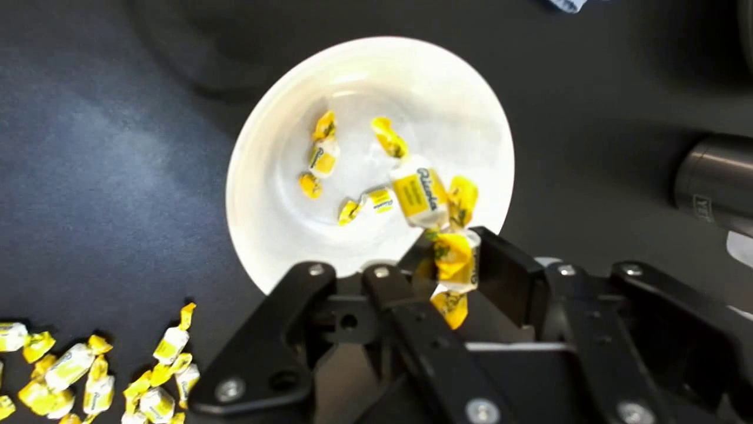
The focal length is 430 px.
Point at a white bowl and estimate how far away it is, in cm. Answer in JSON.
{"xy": [390, 77], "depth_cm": 25.4}
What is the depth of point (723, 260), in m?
0.509
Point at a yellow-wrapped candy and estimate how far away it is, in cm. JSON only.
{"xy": [6, 404], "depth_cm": 27.1}
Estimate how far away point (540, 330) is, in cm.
9.5
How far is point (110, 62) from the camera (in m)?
0.234
